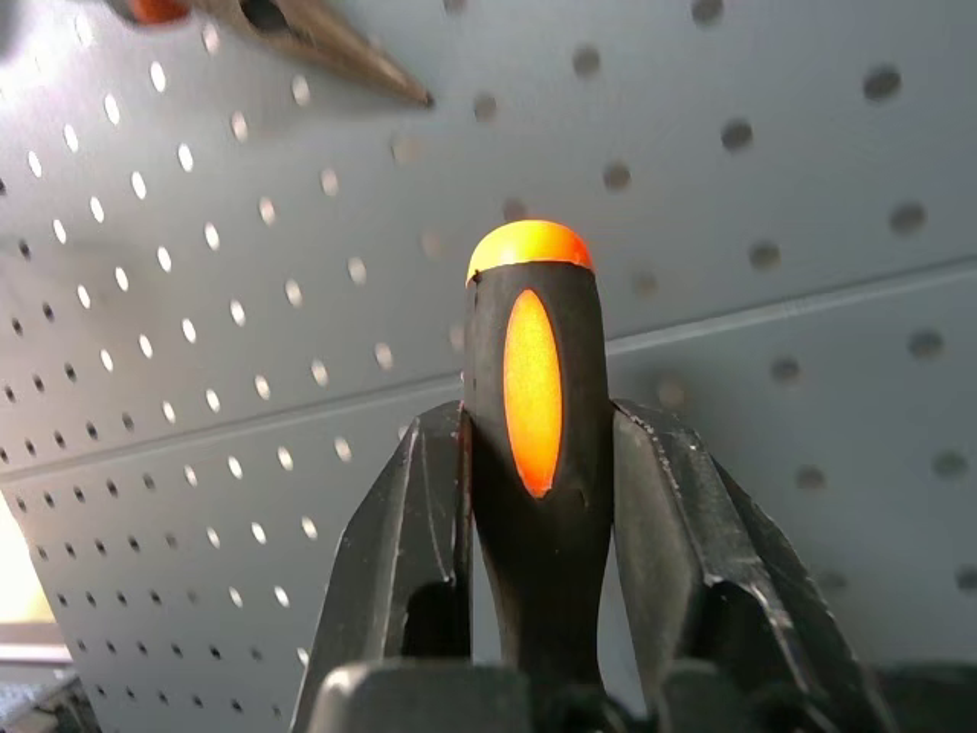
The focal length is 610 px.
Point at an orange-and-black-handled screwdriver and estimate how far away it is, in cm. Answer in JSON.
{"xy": [538, 403], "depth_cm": 9.3}
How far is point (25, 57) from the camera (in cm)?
19.7
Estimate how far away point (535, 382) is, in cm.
9.4
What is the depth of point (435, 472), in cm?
7.9
